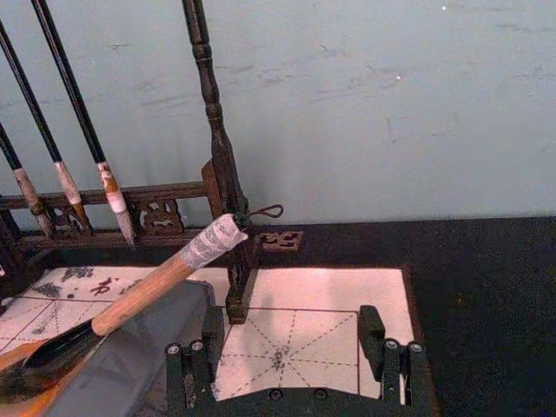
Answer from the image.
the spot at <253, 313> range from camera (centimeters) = 29.0
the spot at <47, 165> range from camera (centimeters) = 44.2
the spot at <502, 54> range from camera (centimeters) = 29.4
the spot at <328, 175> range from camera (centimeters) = 38.0
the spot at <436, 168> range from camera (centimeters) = 35.4
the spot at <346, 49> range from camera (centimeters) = 31.6
